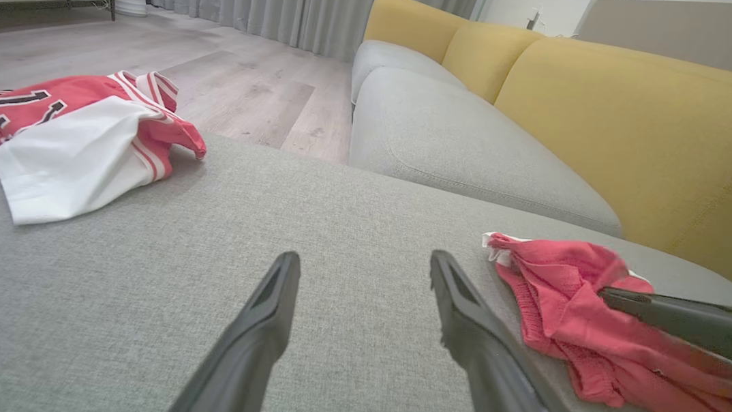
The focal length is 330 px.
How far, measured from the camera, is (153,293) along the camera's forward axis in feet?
0.62

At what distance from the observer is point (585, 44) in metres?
1.18

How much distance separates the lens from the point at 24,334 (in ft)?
0.49

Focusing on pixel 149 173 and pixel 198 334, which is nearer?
pixel 198 334

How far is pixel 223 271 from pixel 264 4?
12.397 ft

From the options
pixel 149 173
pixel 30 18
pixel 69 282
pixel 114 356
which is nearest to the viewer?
pixel 114 356

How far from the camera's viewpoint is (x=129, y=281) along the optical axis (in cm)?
19.1

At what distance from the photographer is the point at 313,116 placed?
174.6cm

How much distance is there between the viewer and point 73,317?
164 mm

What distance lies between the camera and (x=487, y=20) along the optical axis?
2.87 meters

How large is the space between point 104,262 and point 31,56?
75.87 inches

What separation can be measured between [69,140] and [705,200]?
0.94 metres

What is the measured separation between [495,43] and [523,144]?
1113 millimetres

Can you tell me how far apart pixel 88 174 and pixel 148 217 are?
50 millimetres

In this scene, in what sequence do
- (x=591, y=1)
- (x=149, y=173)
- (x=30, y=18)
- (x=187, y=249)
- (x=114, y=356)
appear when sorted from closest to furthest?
(x=114, y=356) → (x=187, y=249) → (x=149, y=173) → (x=591, y=1) → (x=30, y=18)

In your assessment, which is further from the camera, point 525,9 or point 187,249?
point 525,9

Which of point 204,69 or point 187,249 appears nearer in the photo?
point 187,249

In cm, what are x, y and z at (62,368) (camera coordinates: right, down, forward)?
(-14.2, 7.6, 14.3)

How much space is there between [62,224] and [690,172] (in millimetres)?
950

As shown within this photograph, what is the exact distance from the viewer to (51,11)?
2136 mm

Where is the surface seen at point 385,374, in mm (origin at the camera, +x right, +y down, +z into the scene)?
(11, 97, 183)

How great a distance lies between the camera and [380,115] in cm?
87.5

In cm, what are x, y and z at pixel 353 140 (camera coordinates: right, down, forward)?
(-3.8, -20.5, 107.0)
